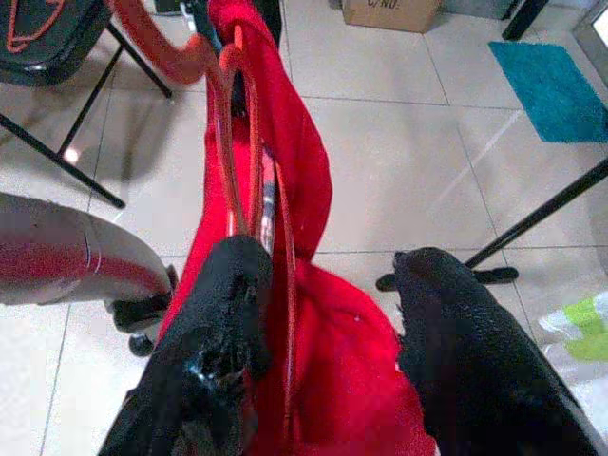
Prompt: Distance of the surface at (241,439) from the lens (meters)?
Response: Roughly 0.06m.

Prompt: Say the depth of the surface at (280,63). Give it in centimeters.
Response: Roughly 17cm.

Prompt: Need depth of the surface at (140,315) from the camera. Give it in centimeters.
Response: Depth: 48cm.

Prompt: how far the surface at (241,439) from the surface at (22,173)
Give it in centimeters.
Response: Straight line: 114cm.

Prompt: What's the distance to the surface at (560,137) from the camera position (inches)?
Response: 50in from the camera.

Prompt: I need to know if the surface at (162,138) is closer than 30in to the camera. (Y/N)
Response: N

